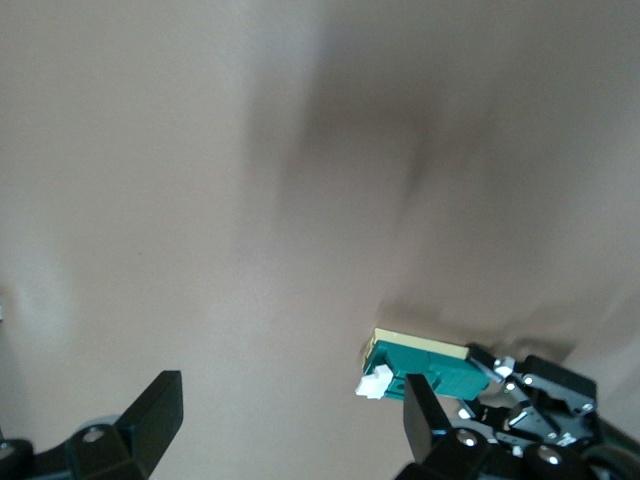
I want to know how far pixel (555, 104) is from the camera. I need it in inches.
About 10.4 inches from the camera.
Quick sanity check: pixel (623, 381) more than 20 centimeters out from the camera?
Yes.
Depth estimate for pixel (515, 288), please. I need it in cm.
It's 34.9 centimeters away.
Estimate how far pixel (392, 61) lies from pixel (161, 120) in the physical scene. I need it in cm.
They're about 16.8 centimeters apart.
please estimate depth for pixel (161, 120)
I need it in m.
Depth: 0.279 meters.
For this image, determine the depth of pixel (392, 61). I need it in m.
The depth is 0.254 meters.
